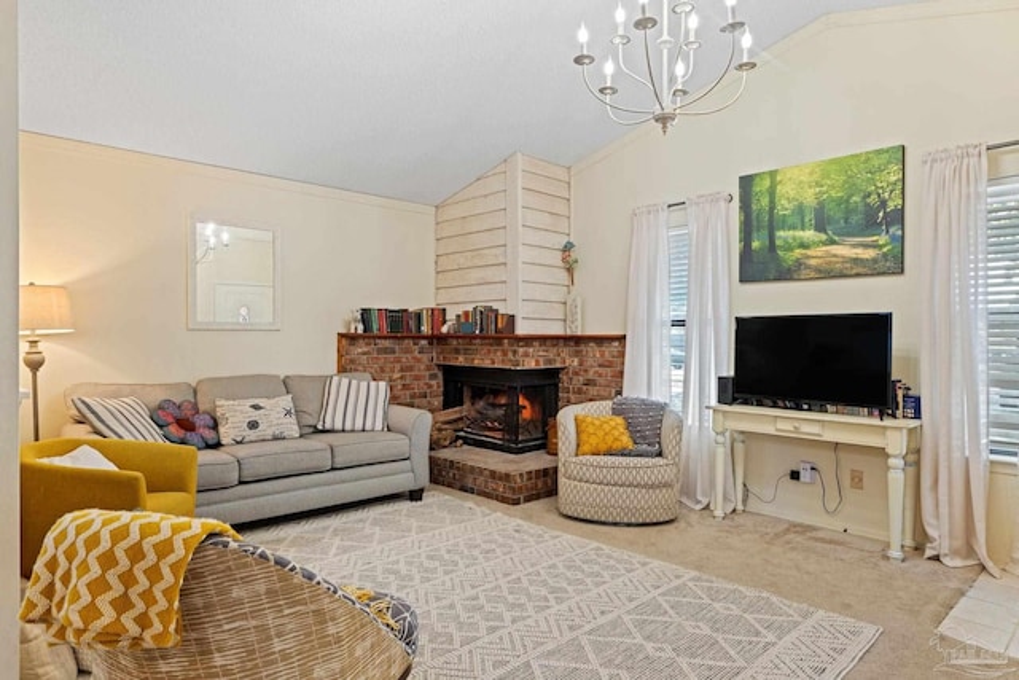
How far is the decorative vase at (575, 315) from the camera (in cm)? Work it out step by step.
Edge pixels: (573, 291), (574, 334)
Real size ≈ 38.4 cm
Apparent size = √((574 − 573)² + (334 − 291)²) = 43 px
Focal length ≈ 630 px
Distance = focal length × real size / apparent size = 630 × 38.4 / 43 = 562.6 cm
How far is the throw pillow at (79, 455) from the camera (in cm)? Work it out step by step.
Edge pixels: (40, 460), (118, 468)
Real size ≈ 34.9 cm
Apparent size = √((118 − 40)² + (468 − 460)²) = 78 px
Distance = focal length × real size / apparent size = 630 × 34.9 / 78 = 281.9 cm
